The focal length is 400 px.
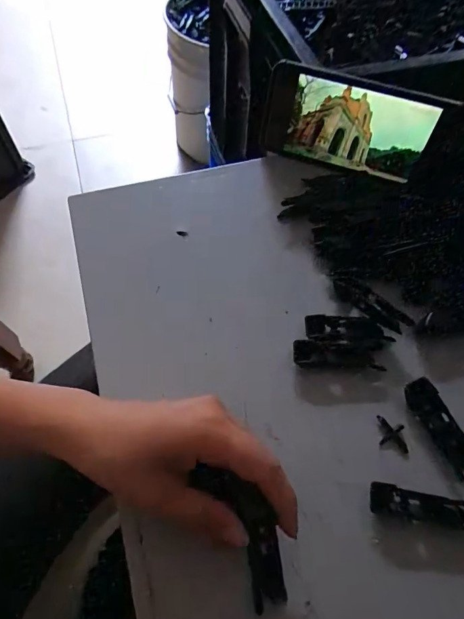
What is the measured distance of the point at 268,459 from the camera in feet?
0.705

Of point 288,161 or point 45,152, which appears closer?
point 288,161

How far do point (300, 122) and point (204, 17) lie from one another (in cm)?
70.0

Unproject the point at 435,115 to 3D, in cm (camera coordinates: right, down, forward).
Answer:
(17.1, -16.3, 33.5)

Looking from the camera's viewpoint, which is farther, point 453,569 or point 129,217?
point 129,217

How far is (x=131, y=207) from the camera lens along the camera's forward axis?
0.372 m

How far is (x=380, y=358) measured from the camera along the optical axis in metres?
0.297

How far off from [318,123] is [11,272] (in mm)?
1104

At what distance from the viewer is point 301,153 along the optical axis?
399mm

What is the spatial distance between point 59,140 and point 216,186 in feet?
4.056

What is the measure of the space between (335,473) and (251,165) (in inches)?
11.01

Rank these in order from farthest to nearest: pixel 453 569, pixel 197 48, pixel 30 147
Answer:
pixel 30 147 → pixel 197 48 → pixel 453 569

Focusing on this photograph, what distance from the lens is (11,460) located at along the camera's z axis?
1.239 ft

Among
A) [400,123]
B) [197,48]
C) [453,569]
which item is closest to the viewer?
[453,569]

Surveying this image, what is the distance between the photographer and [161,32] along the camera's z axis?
41.23 inches

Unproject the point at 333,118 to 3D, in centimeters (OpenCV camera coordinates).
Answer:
(9.3, -17.4, 36.4)

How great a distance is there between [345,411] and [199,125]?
3.570ft

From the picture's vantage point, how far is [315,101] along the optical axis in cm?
36.0

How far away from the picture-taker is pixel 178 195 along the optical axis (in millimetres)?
378

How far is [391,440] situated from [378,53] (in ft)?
1.532

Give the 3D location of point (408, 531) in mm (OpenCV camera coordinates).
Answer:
(110, 138, 250)

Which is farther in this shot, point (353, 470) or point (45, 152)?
point (45, 152)

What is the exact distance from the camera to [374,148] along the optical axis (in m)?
0.369
